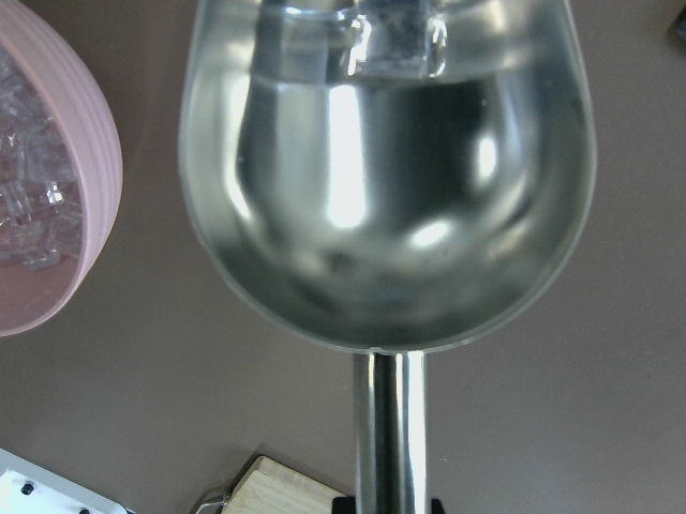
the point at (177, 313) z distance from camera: 37.8 centimeters.
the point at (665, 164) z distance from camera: 27.8 centimeters.
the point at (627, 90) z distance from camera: 26.4 centimeters.
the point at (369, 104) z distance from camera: 10.6 centimeters.
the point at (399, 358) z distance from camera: 8.1 centimeters.
